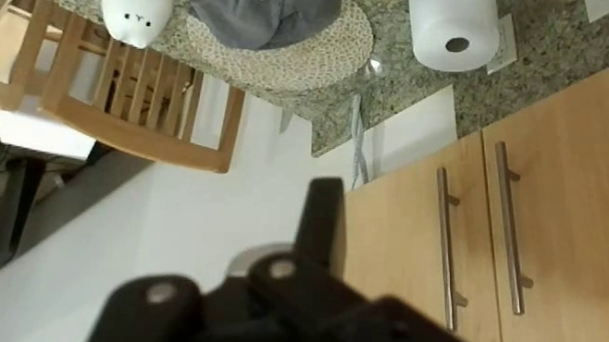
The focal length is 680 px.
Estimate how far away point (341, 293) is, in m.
0.11
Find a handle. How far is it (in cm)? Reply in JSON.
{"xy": [518, 282], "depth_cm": 71.7}
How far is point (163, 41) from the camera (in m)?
1.39
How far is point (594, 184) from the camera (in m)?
0.70
